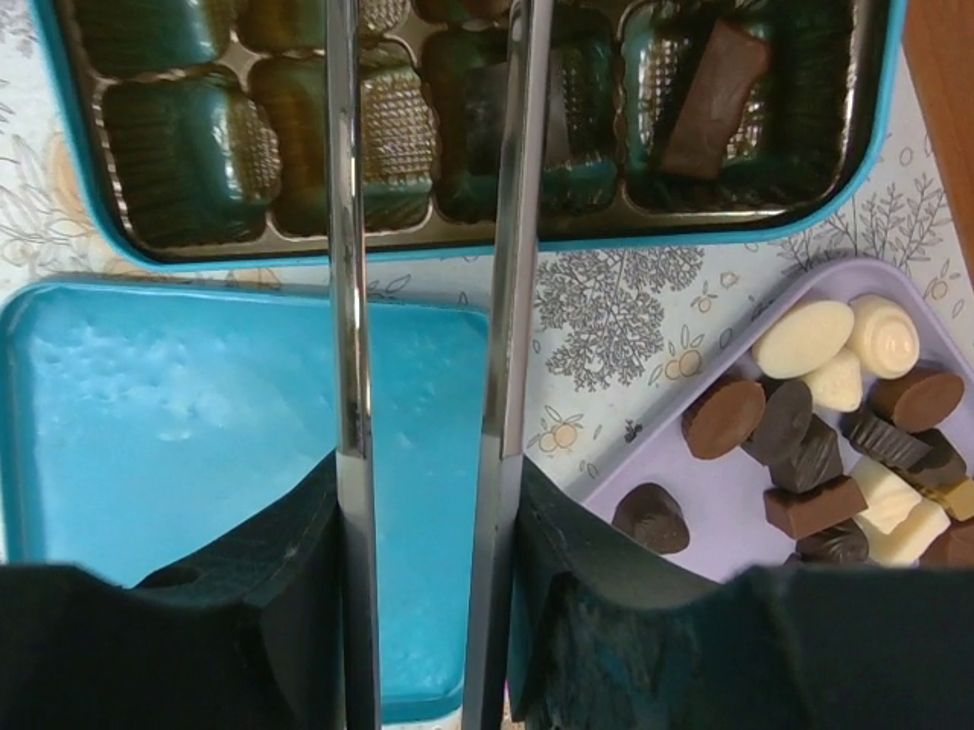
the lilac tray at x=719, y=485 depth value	28.7 centimetres
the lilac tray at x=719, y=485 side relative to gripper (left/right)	Right
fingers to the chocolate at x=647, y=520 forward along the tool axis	4.3 centimetres
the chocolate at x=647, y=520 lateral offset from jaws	Right: 8.8 centimetres
